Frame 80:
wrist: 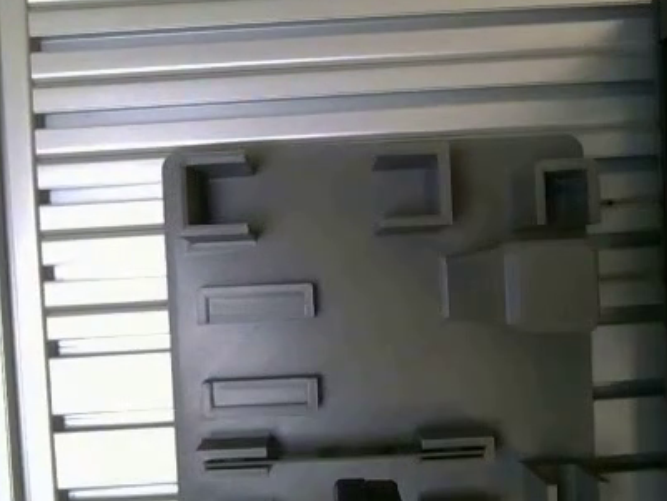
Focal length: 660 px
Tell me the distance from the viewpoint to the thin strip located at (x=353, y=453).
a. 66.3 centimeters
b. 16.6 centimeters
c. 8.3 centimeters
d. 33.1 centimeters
d. 33.1 centimeters
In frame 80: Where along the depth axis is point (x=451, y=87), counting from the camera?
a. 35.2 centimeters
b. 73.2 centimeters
a. 35.2 centimeters
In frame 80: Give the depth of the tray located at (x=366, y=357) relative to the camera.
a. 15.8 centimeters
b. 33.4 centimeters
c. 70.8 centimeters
b. 33.4 centimeters
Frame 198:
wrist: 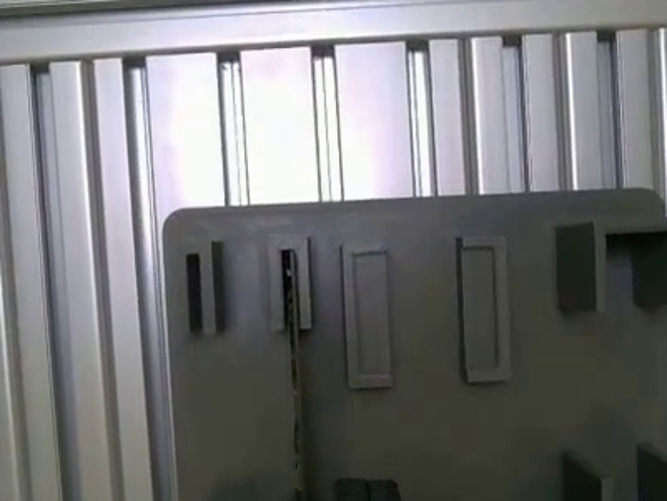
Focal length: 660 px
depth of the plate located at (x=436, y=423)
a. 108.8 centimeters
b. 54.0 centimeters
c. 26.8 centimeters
c. 26.8 centimeters
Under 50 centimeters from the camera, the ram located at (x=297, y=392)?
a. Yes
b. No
a. Yes
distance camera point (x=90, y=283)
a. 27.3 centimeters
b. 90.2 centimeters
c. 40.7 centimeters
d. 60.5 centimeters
a. 27.3 centimeters
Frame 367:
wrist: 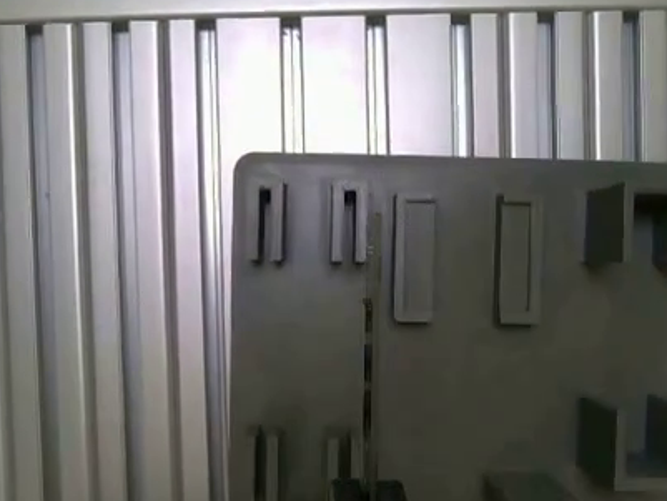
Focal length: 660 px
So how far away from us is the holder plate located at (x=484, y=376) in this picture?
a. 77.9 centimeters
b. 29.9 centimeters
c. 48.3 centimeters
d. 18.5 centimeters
b. 29.9 centimeters
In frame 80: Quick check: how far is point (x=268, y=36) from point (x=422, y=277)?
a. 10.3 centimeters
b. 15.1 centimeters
b. 15.1 centimeters
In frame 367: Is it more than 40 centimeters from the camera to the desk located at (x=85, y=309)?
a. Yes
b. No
b. No
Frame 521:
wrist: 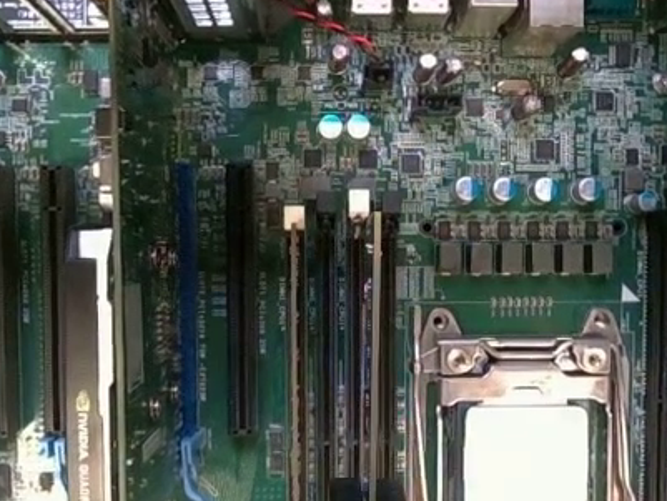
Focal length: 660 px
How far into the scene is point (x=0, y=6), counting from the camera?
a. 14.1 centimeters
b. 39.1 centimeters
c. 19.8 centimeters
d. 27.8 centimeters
c. 19.8 centimeters
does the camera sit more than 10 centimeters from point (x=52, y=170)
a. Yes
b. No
a. Yes
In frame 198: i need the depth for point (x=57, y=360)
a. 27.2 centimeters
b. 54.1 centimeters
a. 27.2 centimeters
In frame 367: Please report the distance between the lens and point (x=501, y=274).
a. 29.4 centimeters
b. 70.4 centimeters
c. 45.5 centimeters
a. 29.4 centimeters
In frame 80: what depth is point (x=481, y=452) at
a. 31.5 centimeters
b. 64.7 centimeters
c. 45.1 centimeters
a. 31.5 centimeters
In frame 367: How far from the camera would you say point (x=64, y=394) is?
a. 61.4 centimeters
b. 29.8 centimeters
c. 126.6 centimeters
b. 29.8 centimeters
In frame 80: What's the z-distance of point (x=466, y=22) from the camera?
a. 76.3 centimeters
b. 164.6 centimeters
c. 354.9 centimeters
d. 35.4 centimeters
d. 35.4 centimeters
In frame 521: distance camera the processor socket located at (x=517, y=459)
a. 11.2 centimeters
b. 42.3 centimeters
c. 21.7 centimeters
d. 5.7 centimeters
c. 21.7 centimeters
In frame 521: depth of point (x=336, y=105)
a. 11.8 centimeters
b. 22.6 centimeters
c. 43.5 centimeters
b. 22.6 centimeters
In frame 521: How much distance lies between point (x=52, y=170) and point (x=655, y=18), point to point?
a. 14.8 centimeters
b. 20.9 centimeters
b. 20.9 centimeters
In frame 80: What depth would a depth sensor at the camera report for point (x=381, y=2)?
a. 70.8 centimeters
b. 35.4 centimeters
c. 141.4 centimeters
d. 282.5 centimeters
b. 35.4 centimeters
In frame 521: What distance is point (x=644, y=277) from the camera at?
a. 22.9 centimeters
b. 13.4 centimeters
a. 22.9 centimeters
